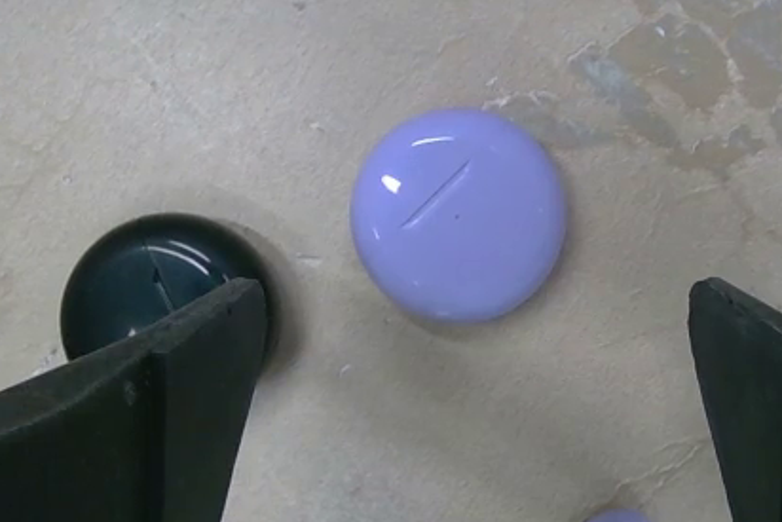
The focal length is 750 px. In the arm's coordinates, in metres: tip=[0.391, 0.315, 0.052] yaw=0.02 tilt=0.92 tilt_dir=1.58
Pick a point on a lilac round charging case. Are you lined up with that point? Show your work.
Lilac round charging case: at (458, 204)
Going straight down, the gripper lands at: (475, 287)
Error right in the picture: about -0.004 m
Error up in the picture: about 0.019 m
Picture right, in the arm's axes = (cos(yaw), sin(yaw)) = (cos(0.02), sin(0.02)) = (1.000, 0.020)
Picture up, in the arm's axes = (-sin(yaw), cos(yaw)) = (-0.020, 1.000)
Move = error right * picture right + error up * picture up = -0.004 * (1.000, 0.020) + 0.019 * (-0.020, 1.000) = (-0.004, 0.019) m
Goal = tip + move = (0.391, 0.315) + (-0.004, 0.019) = (0.387, 0.334) m
Distance to move = sqrt((-0.004)^2 + 0.019^2) = 0.019 m
Lined up (within 0.02 m)? 0.019 < 0.02, so yes
